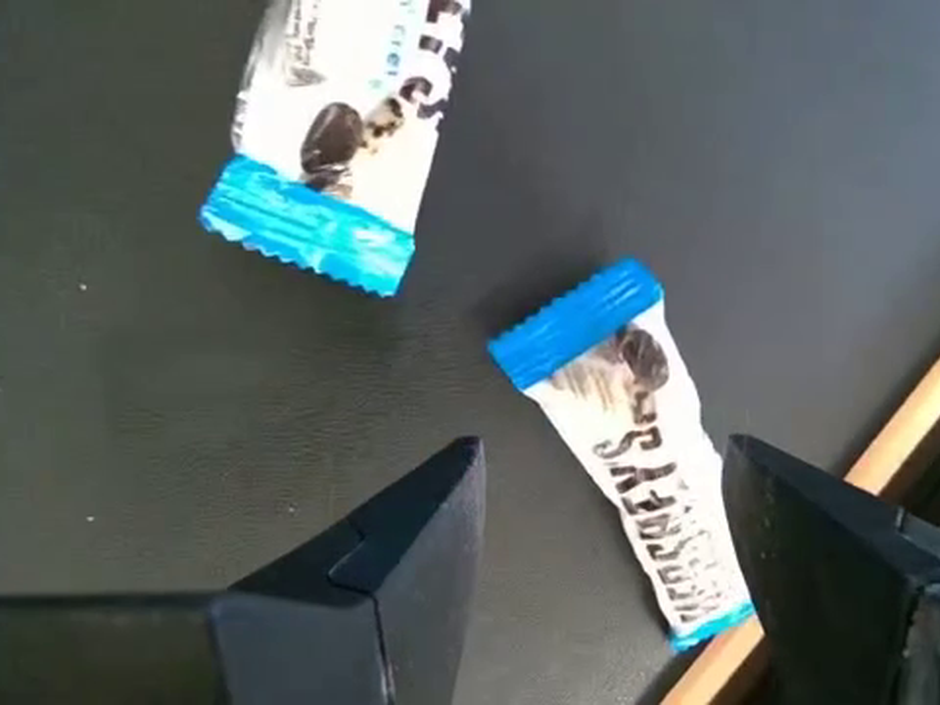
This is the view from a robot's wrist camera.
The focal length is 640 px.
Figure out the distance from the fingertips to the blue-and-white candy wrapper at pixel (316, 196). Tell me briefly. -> Roughly 6.5 cm.
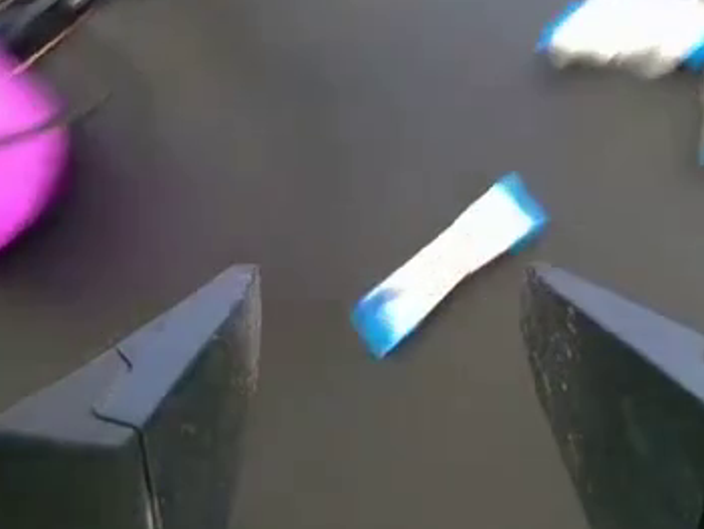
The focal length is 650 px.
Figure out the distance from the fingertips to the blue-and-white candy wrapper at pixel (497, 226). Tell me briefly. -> Roughly 23.8 cm.
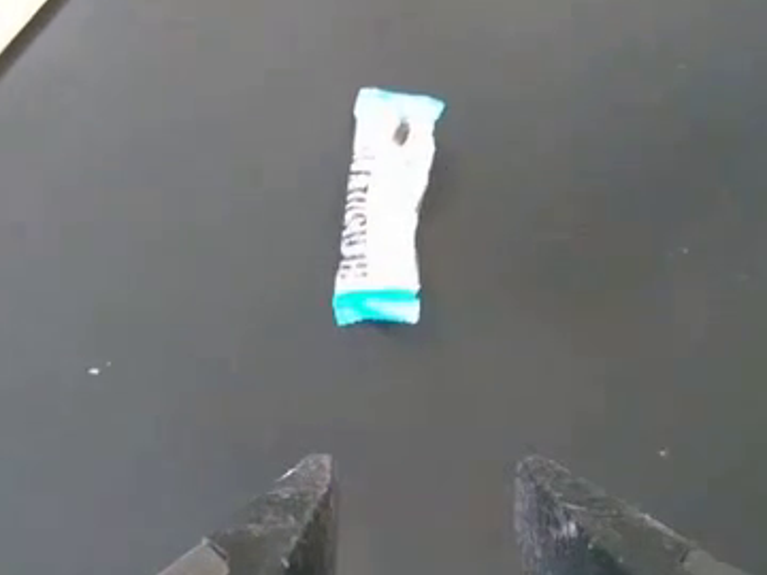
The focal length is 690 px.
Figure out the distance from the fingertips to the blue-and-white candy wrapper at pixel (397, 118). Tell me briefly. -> Roughly 19.4 cm.
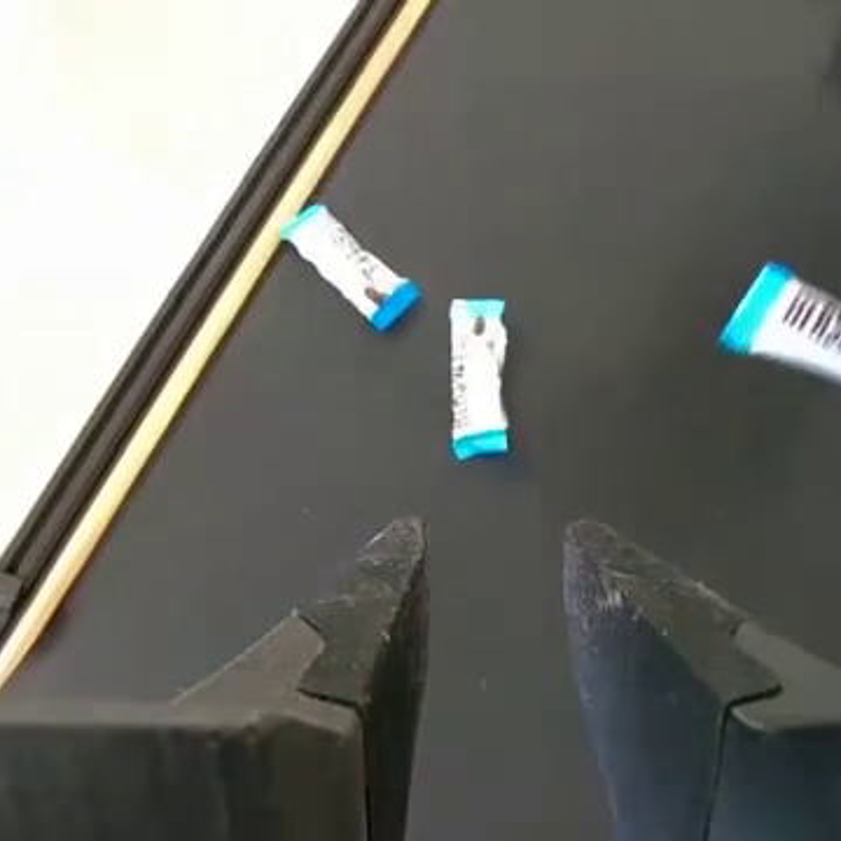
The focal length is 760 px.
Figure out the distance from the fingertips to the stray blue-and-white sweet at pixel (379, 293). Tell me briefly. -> Roughly 34.6 cm.
